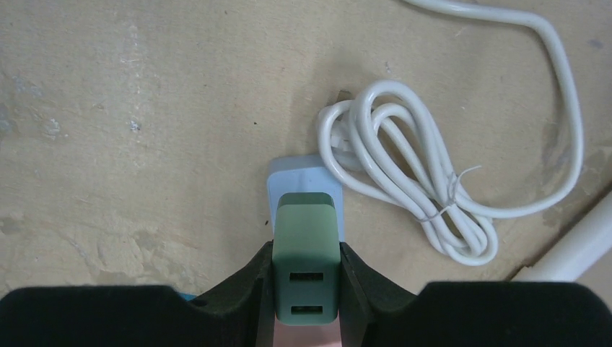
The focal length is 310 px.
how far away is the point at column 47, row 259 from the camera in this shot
approximately 21.0 cm
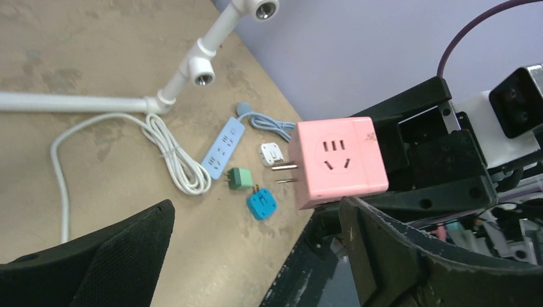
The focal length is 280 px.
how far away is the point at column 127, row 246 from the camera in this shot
approximately 9.5 cm
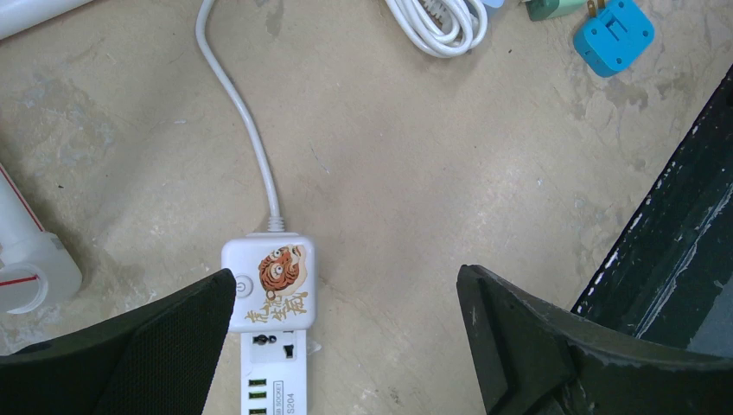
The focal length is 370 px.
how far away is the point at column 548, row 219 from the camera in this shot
approximately 34.5 cm
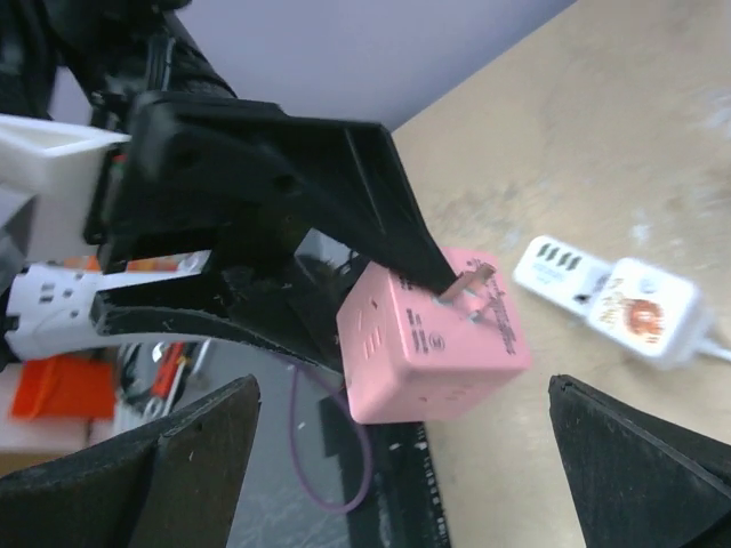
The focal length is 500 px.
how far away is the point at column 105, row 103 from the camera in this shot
approximately 21.6 cm
